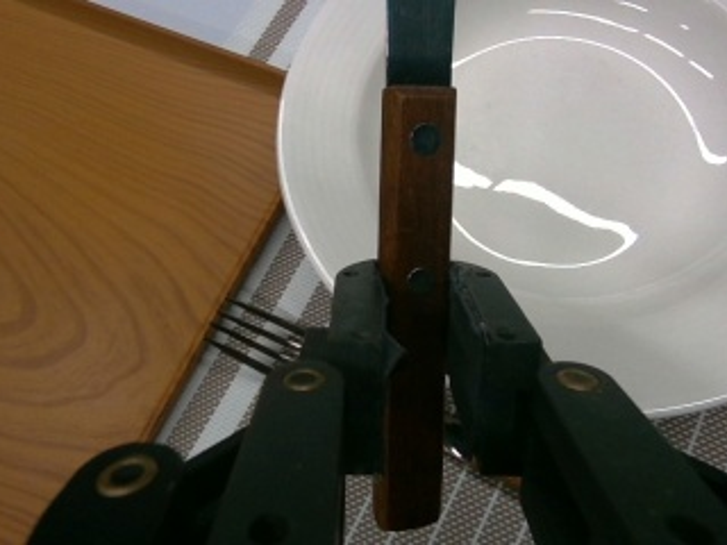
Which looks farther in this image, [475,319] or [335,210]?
[335,210]

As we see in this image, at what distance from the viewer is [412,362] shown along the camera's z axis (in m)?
0.094

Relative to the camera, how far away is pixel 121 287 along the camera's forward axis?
211 mm

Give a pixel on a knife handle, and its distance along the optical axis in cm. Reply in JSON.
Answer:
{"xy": [414, 296], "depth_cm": 9.3}

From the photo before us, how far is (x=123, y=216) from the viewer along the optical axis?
221 millimetres

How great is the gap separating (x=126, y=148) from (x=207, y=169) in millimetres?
44

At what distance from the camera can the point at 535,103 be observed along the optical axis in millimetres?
204

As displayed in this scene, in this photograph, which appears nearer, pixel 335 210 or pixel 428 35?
pixel 428 35

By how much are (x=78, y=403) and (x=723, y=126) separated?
0.274m

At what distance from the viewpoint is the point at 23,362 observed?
20.8 cm

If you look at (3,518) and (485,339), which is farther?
(3,518)

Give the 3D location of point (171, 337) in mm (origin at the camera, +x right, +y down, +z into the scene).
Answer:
(-78, 26, 201)

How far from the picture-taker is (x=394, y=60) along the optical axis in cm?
9.0

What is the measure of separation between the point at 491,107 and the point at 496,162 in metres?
0.025

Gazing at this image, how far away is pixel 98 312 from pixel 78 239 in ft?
0.121

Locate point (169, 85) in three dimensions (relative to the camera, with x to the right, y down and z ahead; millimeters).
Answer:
(-93, -90, 238)

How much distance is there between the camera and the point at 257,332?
200 millimetres

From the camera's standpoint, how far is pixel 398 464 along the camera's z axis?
9.7 centimetres
